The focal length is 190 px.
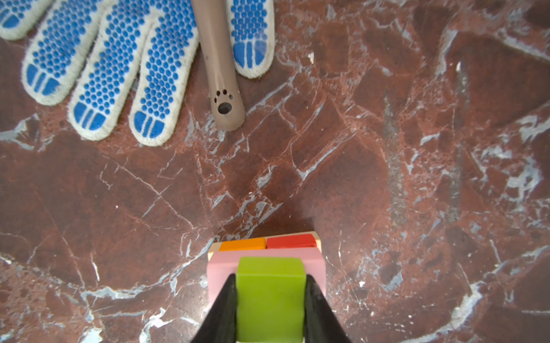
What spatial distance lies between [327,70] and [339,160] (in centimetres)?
5.9

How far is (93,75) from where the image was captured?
124 mm

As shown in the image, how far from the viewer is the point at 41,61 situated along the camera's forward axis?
121mm

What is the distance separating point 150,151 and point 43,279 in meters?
0.121

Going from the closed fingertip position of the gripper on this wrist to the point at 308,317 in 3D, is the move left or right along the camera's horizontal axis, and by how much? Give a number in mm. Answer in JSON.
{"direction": "right", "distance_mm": 17}

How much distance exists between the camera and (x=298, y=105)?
134 millimetres

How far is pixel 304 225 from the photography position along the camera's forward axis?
142 millimetres

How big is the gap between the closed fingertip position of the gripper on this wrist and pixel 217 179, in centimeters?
7.2

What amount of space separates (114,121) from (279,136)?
0.361 feet

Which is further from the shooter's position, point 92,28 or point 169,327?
point 169,327

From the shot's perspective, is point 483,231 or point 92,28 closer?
point 92,28

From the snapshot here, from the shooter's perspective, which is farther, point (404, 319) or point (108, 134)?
point (404, 319)

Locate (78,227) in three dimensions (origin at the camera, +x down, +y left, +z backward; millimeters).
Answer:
(37, 135, -139)

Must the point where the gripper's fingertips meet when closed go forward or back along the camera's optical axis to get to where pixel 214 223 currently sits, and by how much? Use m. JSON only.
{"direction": "forward", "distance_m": 0.046}

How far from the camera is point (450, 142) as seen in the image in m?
0.139

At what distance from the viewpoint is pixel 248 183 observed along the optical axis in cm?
13.8

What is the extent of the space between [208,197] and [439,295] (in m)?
0.190

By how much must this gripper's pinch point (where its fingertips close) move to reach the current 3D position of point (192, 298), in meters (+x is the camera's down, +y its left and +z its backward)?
(0.038, 0.055, -0.051)

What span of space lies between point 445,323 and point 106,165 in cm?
27.8

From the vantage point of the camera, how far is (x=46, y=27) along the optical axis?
12.0 centimetres

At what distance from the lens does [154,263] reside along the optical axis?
0.467ft

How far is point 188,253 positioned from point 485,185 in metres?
0.223

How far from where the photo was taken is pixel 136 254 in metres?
0.141

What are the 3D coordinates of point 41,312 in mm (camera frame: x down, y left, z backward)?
(98, 169, -144)

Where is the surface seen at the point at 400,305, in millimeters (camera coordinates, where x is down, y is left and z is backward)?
(96, -103, -150)
